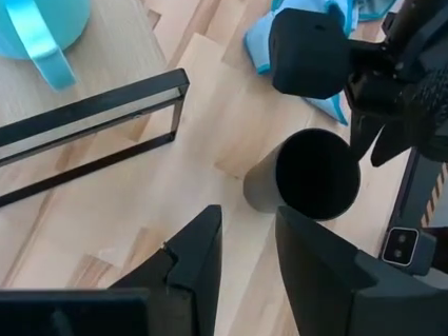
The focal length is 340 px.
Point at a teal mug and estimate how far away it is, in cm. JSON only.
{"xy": [18, 7], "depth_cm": 14.5}
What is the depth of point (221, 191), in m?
0.39
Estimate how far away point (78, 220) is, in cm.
35.9
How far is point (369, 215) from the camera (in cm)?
42.5
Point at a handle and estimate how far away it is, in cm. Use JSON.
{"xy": [41, 46], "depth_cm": 14.7}
